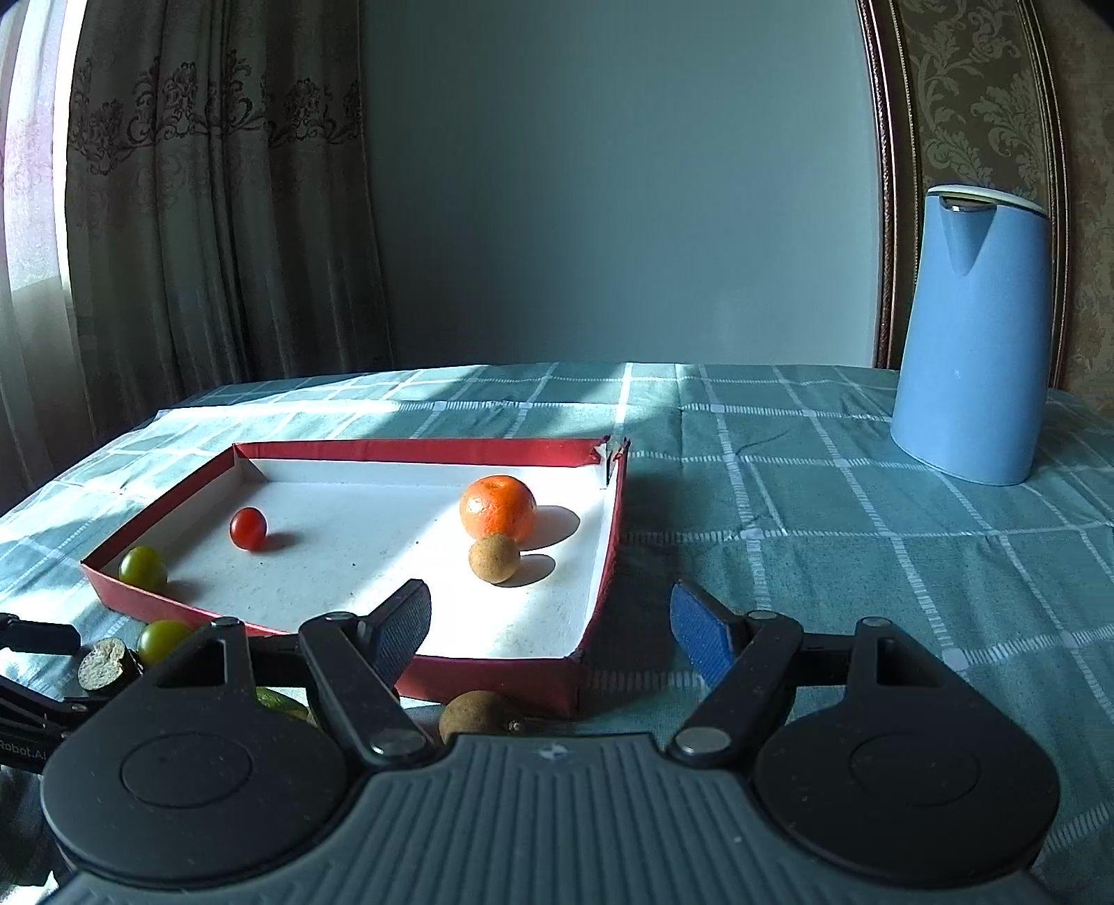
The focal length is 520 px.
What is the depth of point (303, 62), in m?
0.902
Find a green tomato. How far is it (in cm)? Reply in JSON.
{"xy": [140, 567], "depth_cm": 23.8}
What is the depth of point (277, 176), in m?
1.017
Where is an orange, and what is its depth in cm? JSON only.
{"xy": [496, 504], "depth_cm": 28.2}
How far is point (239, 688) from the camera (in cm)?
6.3
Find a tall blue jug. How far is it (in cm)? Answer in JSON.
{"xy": [973, 384], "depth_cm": 29.9}
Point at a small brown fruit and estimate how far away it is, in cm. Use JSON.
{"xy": [493, 557], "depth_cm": 25.8}
